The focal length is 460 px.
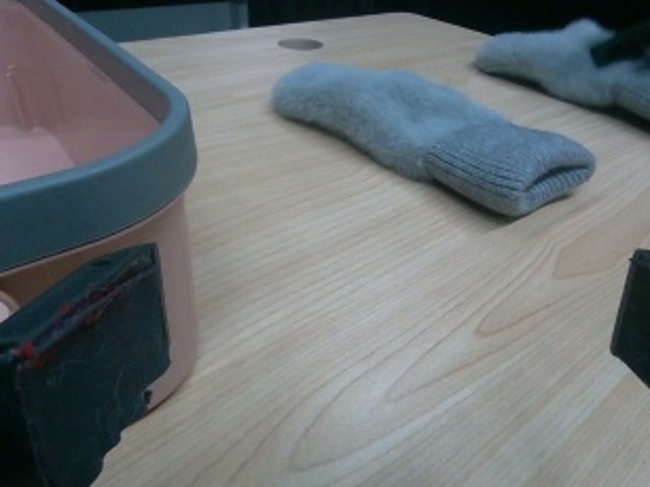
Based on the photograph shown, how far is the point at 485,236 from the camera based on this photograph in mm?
235

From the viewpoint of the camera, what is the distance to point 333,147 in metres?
0.311

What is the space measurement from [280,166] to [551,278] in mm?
167

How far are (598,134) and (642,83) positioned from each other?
0.053m

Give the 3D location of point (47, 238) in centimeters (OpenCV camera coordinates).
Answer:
(-5.3, -0.1, 9.1)

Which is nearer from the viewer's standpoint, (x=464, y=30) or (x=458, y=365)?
(x=458, y=365)

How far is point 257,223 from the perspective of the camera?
0.778 ft

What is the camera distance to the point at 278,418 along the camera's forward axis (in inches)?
5.89

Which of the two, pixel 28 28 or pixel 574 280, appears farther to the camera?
pixel 28 28

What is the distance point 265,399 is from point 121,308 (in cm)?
9.4

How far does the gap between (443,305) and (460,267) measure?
2.8 cm

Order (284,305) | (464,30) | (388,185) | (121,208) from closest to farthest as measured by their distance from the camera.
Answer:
(121,208), (284,305), (388,185), (464,30)

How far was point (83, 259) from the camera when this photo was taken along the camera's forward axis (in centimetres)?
9.8

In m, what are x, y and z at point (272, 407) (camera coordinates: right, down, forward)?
(-0.017, 0.054, 0.153)

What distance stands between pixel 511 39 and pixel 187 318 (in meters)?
0.422

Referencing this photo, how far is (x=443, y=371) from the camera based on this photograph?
166 millimetres

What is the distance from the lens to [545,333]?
181 millimetres

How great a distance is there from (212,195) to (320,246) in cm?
7.4

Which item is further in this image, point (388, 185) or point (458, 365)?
point (388, 185)

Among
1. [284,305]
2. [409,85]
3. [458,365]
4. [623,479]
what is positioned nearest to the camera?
[623,479]

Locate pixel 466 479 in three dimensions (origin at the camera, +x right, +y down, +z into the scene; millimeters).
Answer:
(42, 71, 134)

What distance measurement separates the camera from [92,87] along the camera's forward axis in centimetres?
18.9

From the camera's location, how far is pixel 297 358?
0.555ft
